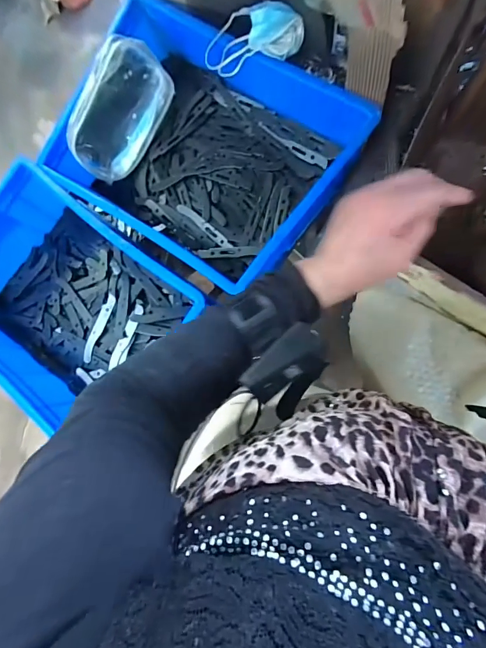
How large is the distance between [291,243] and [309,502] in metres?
0.38

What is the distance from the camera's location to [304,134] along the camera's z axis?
57.3cm

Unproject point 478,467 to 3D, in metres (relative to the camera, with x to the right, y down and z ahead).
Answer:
(0.115, 0.070, 0.179)

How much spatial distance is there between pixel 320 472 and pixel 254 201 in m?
0.49

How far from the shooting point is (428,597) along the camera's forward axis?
0.14 meters

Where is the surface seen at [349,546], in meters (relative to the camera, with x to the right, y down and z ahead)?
(0.044, 0.093, 0.151)

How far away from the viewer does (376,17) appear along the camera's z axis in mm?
365

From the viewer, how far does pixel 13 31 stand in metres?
1.49

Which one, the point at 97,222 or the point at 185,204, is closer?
the point at 97,222

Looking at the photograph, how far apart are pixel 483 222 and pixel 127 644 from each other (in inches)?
21.94

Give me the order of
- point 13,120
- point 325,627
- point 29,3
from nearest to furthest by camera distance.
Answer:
point 325,627 → point 29,3 → point 13,120

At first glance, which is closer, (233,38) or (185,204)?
(233,38)

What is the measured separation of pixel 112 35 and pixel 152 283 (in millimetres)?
362

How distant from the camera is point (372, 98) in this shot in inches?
18.25

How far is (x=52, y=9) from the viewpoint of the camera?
4.799 feet

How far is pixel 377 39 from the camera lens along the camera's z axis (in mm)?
393

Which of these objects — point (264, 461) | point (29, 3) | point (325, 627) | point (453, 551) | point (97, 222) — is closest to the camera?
point (325, 627)

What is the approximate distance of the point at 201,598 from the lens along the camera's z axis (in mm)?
124

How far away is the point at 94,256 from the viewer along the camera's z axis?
65.8cm

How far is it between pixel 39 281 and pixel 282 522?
2.178ft

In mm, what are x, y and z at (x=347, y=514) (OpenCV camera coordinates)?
(46, 85, 161)

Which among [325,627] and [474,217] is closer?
[325,627]

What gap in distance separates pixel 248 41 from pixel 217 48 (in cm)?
4.8
